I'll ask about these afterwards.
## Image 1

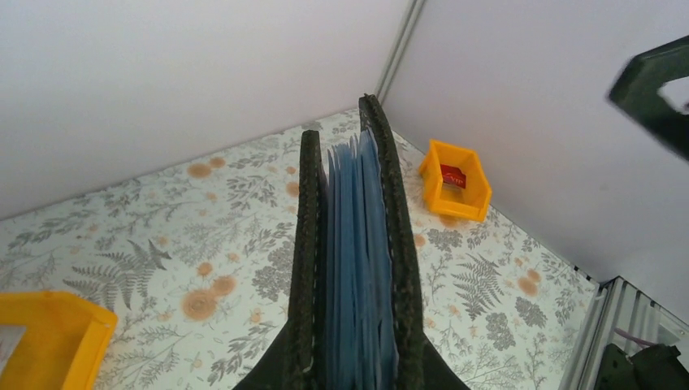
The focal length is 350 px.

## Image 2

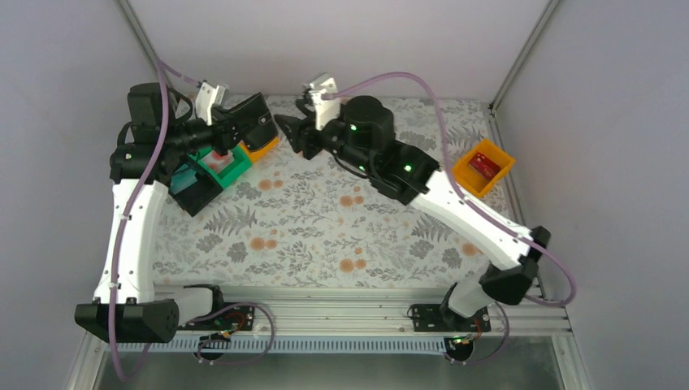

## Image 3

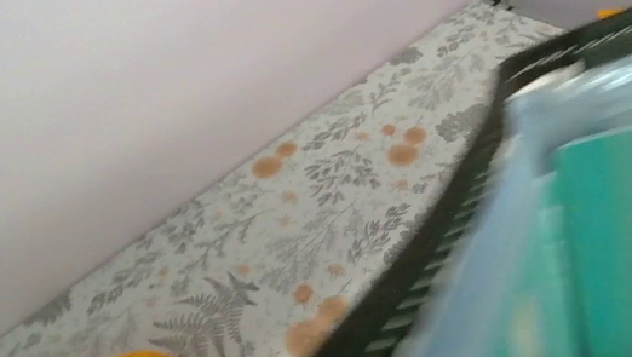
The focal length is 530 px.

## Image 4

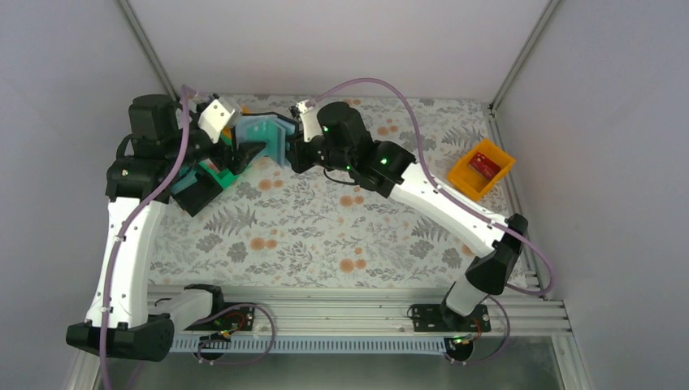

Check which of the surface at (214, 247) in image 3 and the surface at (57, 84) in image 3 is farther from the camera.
the surface at (214, 247) in image 3
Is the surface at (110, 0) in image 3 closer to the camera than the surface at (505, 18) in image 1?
yes
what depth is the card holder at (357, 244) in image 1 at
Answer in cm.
around 6.4 cm
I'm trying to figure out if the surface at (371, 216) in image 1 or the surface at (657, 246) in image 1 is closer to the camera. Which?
the surface at (371, 216) in image 1
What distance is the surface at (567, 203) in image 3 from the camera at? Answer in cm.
around 9.1 cm
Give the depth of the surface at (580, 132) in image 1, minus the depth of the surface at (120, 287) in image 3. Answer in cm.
10.9 cm
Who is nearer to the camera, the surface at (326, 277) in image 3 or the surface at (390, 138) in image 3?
the surface at (326, 277) in image 3
